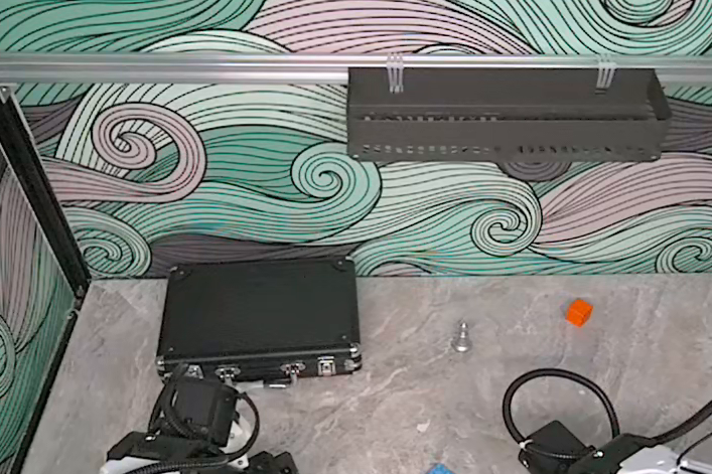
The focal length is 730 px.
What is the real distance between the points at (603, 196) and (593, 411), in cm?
34.5
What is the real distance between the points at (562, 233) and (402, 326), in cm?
30.9
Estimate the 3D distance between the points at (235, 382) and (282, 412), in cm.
8.2
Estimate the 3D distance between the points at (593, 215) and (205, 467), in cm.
78.9
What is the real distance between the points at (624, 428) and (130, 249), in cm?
85.0
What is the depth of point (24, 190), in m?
1.101
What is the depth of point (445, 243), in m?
1.224
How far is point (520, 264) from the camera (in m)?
1.249
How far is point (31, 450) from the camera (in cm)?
103.0
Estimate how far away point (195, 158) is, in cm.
110.5
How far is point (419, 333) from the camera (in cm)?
117.0
